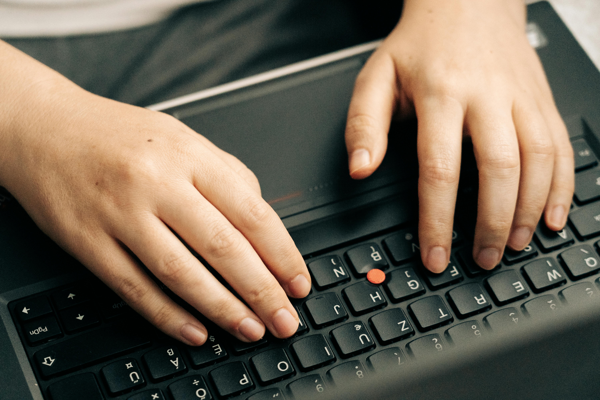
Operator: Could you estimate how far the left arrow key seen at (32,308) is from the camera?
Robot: approx. 25.4 cm
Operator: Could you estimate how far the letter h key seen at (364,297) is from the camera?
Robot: approx. 26.1 cm
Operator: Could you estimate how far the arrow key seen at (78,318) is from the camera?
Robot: approx. 25.4 cm
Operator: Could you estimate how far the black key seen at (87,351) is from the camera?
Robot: approx. 24.7 cm
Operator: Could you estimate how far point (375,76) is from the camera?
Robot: approx. 30.5 cm
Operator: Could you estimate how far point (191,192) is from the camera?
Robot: approx. 25.7 cm
